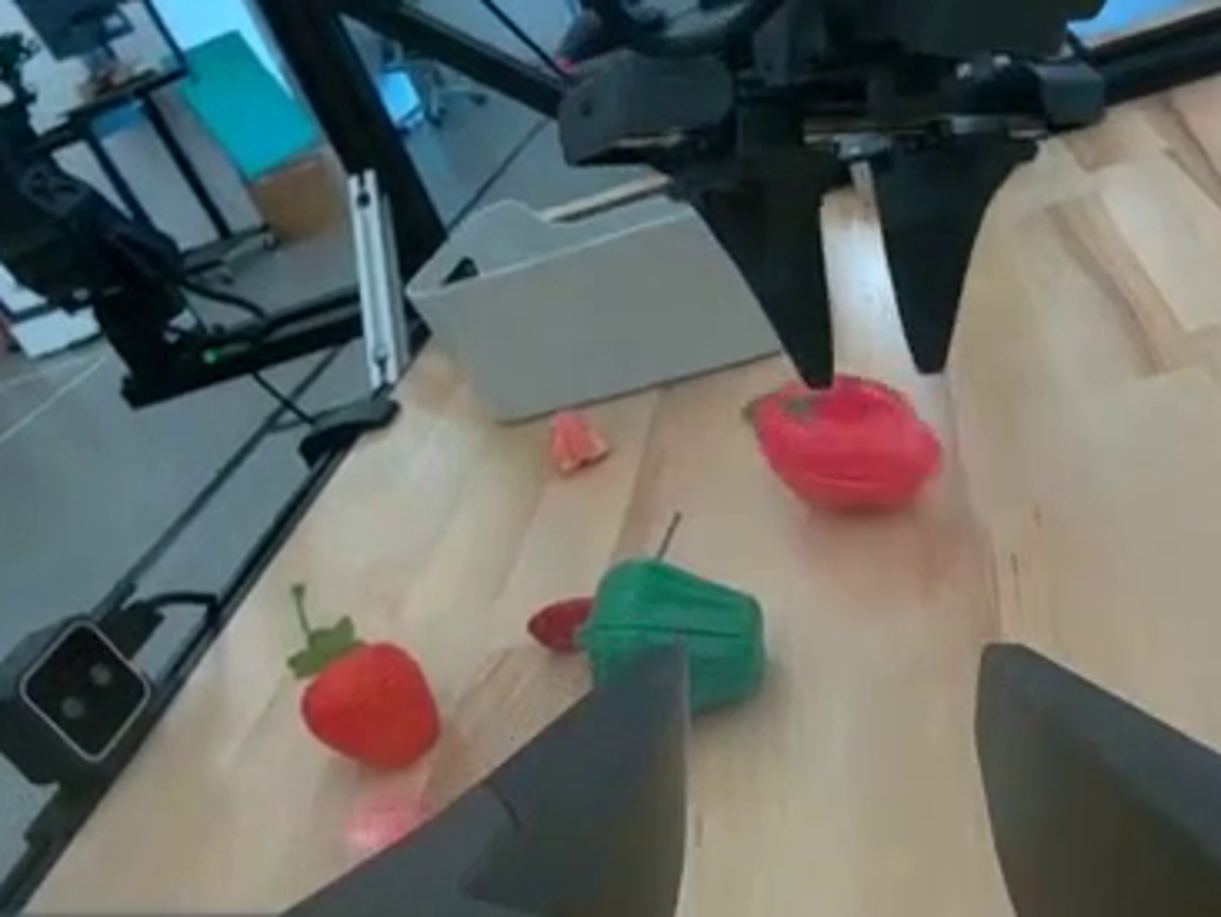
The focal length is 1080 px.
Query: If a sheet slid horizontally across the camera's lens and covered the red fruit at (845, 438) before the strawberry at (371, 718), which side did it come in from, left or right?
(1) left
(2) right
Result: 2
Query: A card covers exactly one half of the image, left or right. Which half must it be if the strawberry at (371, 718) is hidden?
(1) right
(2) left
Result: 2
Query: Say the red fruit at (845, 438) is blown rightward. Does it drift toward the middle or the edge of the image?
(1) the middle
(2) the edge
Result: 2
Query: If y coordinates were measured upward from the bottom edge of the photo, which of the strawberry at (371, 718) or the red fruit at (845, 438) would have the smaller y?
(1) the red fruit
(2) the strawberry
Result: 2
